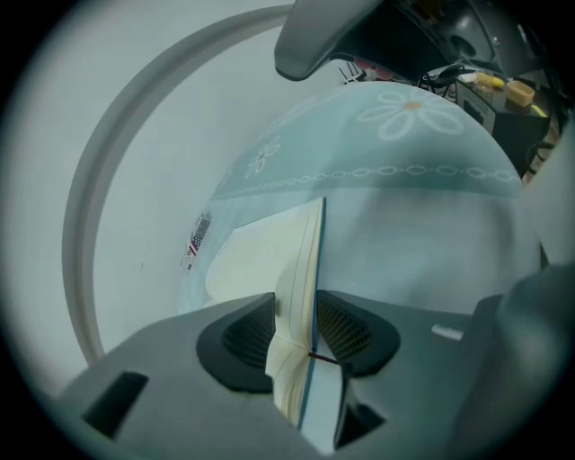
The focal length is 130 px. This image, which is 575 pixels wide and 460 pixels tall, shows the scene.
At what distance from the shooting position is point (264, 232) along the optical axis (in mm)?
200

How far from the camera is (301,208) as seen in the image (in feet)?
0.549

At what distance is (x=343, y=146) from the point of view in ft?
0.532

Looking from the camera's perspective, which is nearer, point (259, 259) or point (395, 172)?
point (395, 172)

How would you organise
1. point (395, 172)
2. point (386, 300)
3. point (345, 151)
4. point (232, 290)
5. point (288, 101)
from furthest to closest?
point (288, 101) → point (232, 290) → point (345, 151) → point (395, 172) → point (386, 300)

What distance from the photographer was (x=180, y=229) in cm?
67.5

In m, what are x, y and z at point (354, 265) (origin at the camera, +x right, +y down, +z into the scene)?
(0.051, 0.030, 0.100)

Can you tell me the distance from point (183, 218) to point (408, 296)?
0.934m

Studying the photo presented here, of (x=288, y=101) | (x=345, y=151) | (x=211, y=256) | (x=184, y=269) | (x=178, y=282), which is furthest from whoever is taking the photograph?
(x=288, y=101)

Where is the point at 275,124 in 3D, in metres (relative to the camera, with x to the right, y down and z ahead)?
(-0.058, -0.409, 0.454)

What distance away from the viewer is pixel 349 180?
0.136m

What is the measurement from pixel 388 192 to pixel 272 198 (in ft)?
0.569

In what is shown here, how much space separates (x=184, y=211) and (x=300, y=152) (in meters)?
0.770

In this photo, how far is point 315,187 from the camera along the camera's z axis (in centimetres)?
16.7

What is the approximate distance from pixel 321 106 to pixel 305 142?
15.0 cm

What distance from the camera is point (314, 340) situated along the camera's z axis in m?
0.094

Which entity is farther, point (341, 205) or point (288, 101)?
point (288, 101)

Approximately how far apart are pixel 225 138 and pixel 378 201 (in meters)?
0.914

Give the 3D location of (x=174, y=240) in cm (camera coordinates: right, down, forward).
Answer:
(-69.0, 7.1, 66.7)

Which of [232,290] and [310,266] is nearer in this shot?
[310,266]

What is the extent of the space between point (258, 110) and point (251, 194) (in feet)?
2.810

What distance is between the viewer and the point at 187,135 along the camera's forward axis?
0.561m

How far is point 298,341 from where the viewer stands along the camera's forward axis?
99mm
